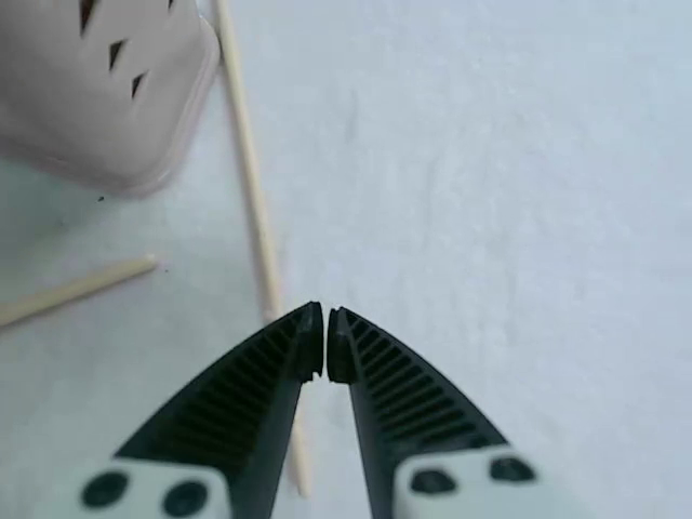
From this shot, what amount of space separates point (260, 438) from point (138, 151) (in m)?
0.109

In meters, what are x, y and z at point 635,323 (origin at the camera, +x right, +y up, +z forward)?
(0.109, -0.025, 0.191)

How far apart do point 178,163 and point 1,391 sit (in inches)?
3.81

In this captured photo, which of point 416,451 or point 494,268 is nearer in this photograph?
point 416,451

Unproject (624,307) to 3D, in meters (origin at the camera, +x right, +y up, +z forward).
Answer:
(0.105, -0.019, 0.192)

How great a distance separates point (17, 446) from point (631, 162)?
9.82 inches

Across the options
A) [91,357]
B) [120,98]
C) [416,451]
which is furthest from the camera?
[91,357]

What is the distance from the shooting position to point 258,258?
177mm

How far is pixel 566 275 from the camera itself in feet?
0.626

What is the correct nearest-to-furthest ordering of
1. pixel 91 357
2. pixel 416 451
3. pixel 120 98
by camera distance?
1. pixel 416 451
2. pixel 120 98
3. pixel 91 357

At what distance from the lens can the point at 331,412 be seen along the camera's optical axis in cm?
17.3

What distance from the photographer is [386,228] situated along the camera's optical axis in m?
0.185

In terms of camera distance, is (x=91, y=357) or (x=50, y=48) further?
(x=91, y=357)

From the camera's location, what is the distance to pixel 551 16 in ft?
0.678

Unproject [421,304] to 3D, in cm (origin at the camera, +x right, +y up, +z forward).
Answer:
(2.4, -1.7, 18.2)

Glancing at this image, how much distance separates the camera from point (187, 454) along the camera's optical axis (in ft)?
0.268

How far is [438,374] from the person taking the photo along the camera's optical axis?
0.342ft

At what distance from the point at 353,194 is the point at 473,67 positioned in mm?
73

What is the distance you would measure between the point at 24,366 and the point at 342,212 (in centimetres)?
12.0

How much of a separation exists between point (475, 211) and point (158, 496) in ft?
0.492

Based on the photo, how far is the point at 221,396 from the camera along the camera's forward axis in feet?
0.317

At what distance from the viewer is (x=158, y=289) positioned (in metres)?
0.172

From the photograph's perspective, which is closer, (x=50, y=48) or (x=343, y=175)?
(x=50, y=48)
